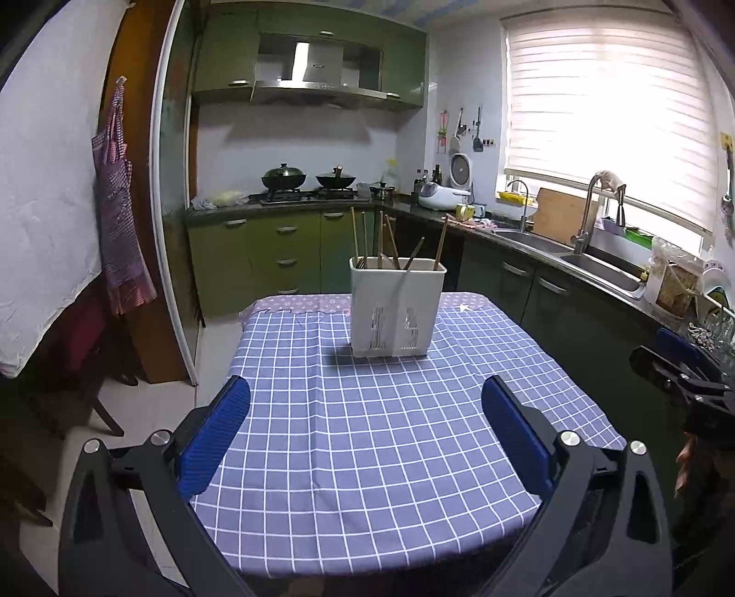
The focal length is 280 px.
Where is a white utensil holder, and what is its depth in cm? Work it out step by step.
Position in the image: (395, 310)
Edges: (351, 307), (437, 306)
Size in pixels = √((437 - 351)² + (307 - 306)²) = 86 px
True size ≈ 13.8 cm
Distance from the camera = focal length × true size / size in pixels = 280 × 13.8 / 86 = 44.9 cm
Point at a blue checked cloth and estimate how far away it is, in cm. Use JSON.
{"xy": [377, 441], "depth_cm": 31.9}
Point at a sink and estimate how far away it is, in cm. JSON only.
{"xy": [597, 267], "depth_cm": 89.3}
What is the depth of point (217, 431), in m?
0.081
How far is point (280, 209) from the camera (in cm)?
168.0
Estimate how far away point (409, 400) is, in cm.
38.8
